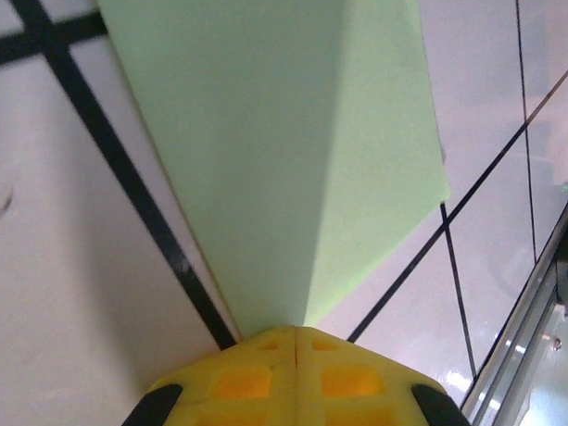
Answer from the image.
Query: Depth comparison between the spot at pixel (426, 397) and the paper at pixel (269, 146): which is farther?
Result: The paper at pixel (269, 146).
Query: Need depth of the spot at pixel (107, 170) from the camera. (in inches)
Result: 2.5 in.
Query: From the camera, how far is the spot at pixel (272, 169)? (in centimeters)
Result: 8.7 cm.
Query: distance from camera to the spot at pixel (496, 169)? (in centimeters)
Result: 17.8 cm.
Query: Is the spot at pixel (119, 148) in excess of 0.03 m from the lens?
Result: Yes.
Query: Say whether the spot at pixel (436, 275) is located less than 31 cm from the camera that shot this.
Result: Yes.
